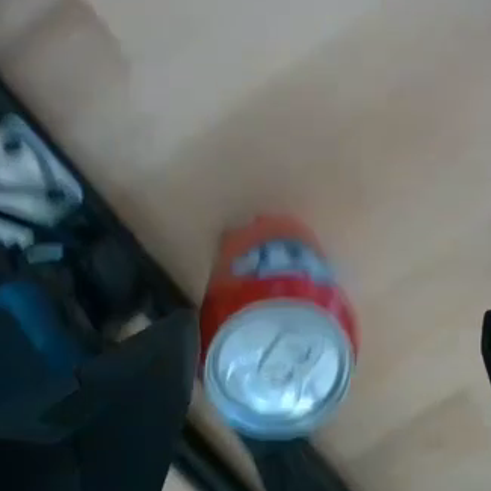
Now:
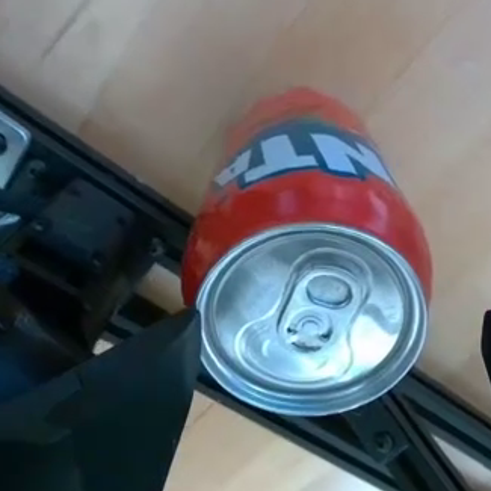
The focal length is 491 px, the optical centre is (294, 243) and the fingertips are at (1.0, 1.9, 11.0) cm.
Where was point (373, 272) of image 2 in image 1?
[325, 343]
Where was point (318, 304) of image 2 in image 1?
[286, 357]
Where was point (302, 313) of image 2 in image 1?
[275, 362]
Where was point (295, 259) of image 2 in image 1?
[278, 328]
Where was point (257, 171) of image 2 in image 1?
[263, 267]
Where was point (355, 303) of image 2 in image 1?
[310, 360]
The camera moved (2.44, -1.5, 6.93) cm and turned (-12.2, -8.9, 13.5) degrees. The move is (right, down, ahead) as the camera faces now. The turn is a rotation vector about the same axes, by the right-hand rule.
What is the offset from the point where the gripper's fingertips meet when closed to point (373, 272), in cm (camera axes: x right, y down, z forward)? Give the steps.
Match in image 1: (325, 343)
Lens distortion: small
Corrected for the turn = (325, 343) rotated by (12.2, 8.9, -13.5) degrees = (412, 220)
Shift in y = 220 - 272 = -52 px
Pixels from centre = 220 - 243 = -23 px
Depth = (focal length * move down - pixels from centre * move ahead) / shift = (491 * (-1.5) - (-23) * 6.93) / (-52) = (-736.5 - (-159.39)) / (-52) = -577.11 / (-52) = 11.1 cm
Right of the camera = (x - centre x) * depth / focal length = (373 - 294) * 11.1 / 491 = 1.8 cm
Down from the camera = (y - centre y) * depth / focal length = (272 - 243) * 11.1 / 491 = 0.7 cm
Offset = (right, down, depth) - fingertips = (1.8, 0.7, 11.1) - (1.0, 1.9, 11.0) = (0.8, -1.2, 0.1) cm
Between the fingers? maybe
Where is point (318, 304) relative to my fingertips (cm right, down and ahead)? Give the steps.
Match in image 1: (286, 357)
Lens distortion: small
Corrected for the turn = (286, 357) rotated by (12.2, 8.9, -13.5) degrees = (376, 242)
Shift in y = 242 - 304 = -62 px
Pixels from centre = 242 - 243 = -1 px
Depth = (focal length * move down - pixels from centre * move ahead) / shift = (491 * (-1.5) - (-1) * 6.93) / (-62) = (-736.5 - (-6.93)) / (-62) = -729.57 / (-62) = 11.8 cm
Right of the camera = (x - centre x) * depth / focal length = (318 - 294) * 11.8 / 491 = 0.6 cm
Down from the camera = (y - centre y) * depth / focal length = (304 - 243) * 11.8 / 491 = 1.5 cm
Offset = (right, down, depth) - fingertips = (0.6, 1.5, 11.8) - (1.0, 1.9, 11.0) = (-0.4, -0.4, 0.8) cm
Between the fingers? maybe
